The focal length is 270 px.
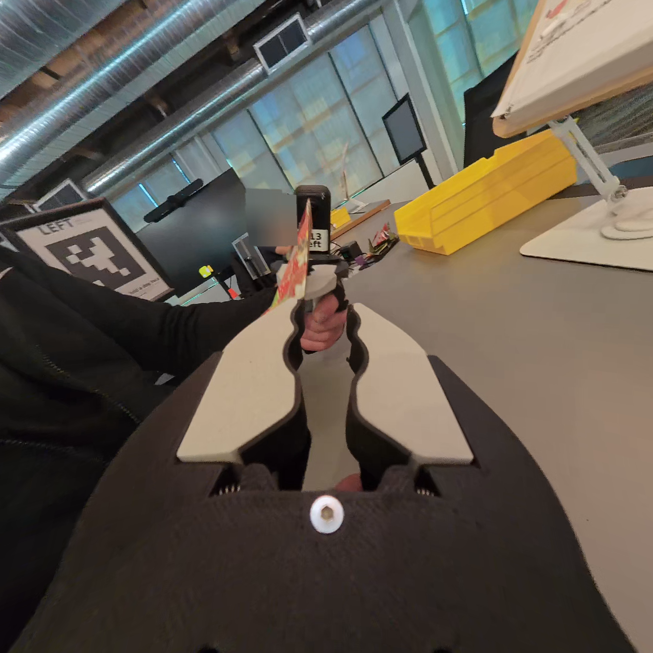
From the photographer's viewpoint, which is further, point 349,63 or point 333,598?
point 349,63

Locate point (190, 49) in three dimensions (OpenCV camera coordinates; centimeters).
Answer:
(-134.1, -272.6, 269.6)

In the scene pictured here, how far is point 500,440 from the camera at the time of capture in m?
0.067

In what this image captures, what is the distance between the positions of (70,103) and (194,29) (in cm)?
133.4

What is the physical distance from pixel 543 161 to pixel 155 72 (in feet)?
12.406

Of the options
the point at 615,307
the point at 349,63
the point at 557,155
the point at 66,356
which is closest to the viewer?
the point at 615,307

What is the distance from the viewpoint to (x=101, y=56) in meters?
2.418

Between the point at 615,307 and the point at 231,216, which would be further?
the point at 231,216

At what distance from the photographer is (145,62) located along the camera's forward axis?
2561 millimetres

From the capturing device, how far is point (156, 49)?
251.9 cm

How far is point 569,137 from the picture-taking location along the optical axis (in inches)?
12.85

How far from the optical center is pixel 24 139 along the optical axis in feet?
8.474

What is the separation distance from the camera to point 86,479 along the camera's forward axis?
0.788ft

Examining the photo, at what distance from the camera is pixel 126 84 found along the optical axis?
2.642 metres

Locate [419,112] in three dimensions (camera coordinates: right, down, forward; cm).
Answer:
(152.6, -350.1, 447.9)

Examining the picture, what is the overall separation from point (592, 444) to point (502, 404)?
0.058 m

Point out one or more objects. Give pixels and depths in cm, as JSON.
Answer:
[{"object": "white stand", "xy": [600, 226], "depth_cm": 34.5}, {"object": "framed black-and-white marker card", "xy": [95, 254], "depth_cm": 72.2}]

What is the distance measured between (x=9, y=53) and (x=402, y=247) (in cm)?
323.6
